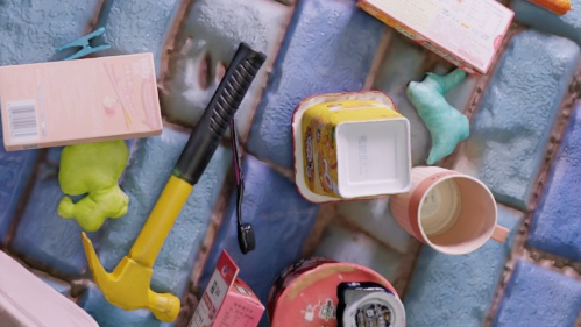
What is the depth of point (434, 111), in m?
1.131
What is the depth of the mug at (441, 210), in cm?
112.1
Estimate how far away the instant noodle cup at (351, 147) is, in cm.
108.7
